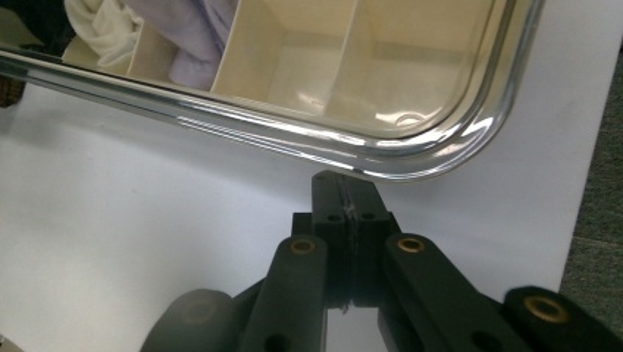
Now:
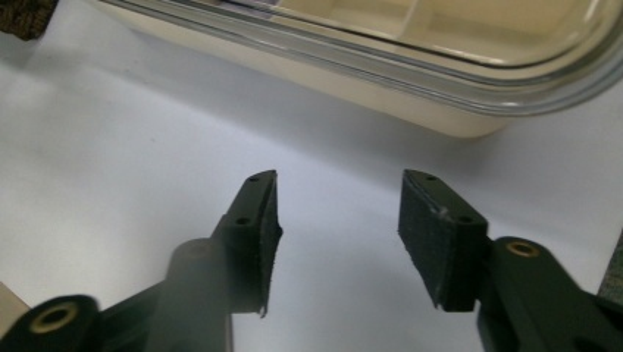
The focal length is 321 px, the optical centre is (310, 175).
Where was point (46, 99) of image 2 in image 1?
[31, 160]
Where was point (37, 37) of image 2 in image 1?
[15, 102]
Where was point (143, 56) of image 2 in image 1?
[115, 111]
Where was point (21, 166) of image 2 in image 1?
[16, 228]
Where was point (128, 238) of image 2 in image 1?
[123, 287]
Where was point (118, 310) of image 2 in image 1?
on the gripper
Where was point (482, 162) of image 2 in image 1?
[439, 182]
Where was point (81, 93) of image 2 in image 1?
[63, 152]
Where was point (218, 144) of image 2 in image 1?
[194, 189]
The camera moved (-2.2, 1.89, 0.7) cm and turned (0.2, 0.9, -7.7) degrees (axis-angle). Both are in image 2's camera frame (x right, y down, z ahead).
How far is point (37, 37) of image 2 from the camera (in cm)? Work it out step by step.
In image 1: (15, 102)
Lens distortion: small
Without the rotation = (15, 102) rotated by (-0.2, -0.9, 7.7) degrees = (19, 62)
Disparity in y = 62 − 37 = 25 px
Pixels from centre = 62 − 175 = -113 px
Depth = (focal length × move down − pixels from centre × move ahead) / disparity = (321 × 1.89 − (-113) × 0.7) / 25 = (606.69 − (-79.1)) / 25 = 685.79 / 25 = 27.4 cm
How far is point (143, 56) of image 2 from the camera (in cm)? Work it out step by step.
In image 1: (115, 111)
Lens distortion: small
Without the rotation = (115, 111) rotated by (-0.2, -0.9, 7.7) degrees = (119, 85)
Disparity in y = 85 − 56 = 29 px
Pixels from centre = 85 − 175 = -90 px
Depth = (focal length × move down − pixels from centre × move ahead) / disparity = (321 × 1.89 − (-90) × 0.7) / 29 = (606.69 − (-63)) / 29 = 669.69 / 29 = 23.1 cm
